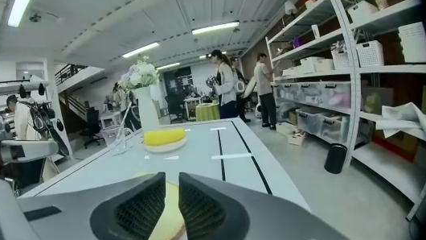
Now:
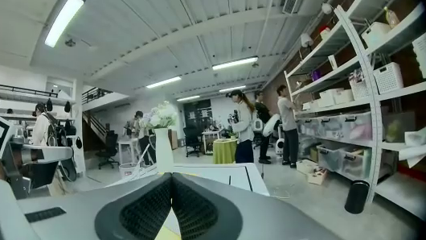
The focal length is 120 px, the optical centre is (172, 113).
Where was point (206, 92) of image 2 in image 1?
[186, 58]
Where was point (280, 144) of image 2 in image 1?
[259, 108]
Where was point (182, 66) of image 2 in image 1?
[159, 31]
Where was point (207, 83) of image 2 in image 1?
[187, 49]
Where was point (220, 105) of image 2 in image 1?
[201, 71]
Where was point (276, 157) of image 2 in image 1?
[255, 120]
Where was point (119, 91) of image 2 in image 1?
[94, 65]
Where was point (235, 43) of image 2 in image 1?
[215, 7]
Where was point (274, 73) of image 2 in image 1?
[255, 40]
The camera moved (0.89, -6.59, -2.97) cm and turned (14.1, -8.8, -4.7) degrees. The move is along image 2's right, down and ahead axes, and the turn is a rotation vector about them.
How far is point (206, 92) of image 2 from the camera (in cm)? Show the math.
In image 1: (186, 58)
Lens distortion: small
Without the rotation = (186, 58) rotated by (-14.1, 8.8, 4.7) degrees = (207, 92)
Disparity in x = 207 − 206 = 1 px, too small to triangulate
Depth by eye ≈ 510.0 cm
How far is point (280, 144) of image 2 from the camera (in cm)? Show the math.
In image 1: (259, 108)
Lens distortion: too large to triangulate
Depth by eye ≈ 250.7 cm
